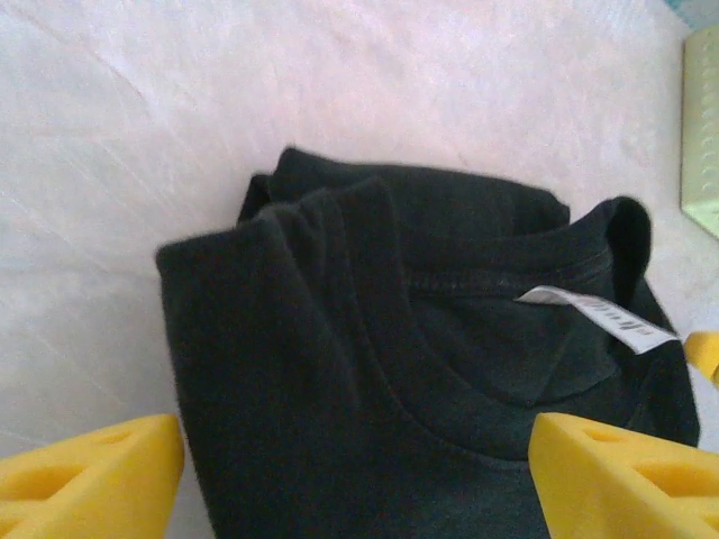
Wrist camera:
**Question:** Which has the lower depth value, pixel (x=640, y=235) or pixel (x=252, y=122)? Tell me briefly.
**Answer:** In the depth comparison of pixel (x=640, y=235) and pixel (x=252, y=122), the closer one is pixel (x=252, y=122).

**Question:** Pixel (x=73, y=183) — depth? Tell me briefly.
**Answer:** The depth of pixel (x=73, y=183) is 143 millimetres.

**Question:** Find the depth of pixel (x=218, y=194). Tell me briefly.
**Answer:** The z-distance from the camera to pixel (x=218, y=194) is 168 millimetres.

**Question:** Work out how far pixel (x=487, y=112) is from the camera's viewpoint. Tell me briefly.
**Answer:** Seen from the camera, pixel (x=487, y=112) lies at a depth of 260 millimetres.

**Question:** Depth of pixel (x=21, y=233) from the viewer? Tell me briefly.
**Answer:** The camera is separated from pixel (x=21, y=233) by 134 millimetres.

